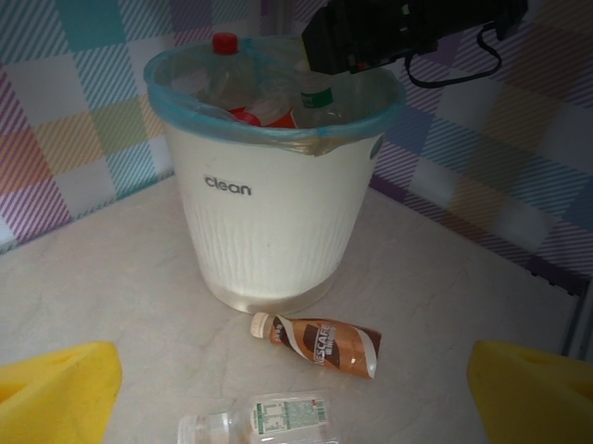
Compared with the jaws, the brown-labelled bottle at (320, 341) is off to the right.
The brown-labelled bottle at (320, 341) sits 43 cm from the camera.
